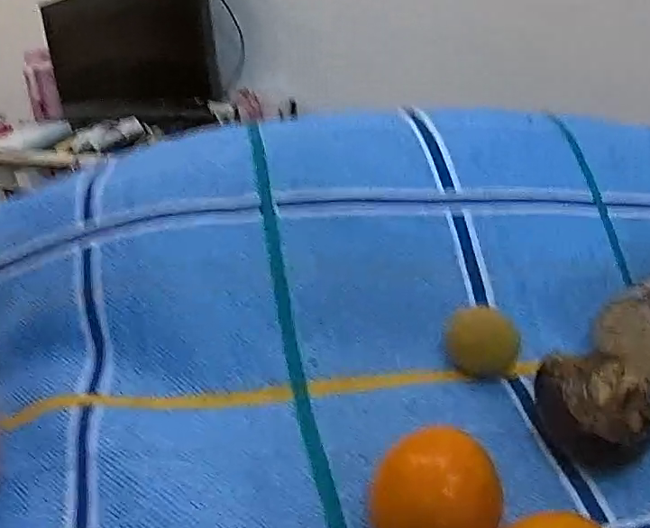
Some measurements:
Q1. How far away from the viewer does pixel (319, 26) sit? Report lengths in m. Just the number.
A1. 1.433

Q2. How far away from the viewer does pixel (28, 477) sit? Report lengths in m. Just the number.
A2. 0.155

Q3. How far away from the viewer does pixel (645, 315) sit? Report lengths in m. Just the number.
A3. 0.176

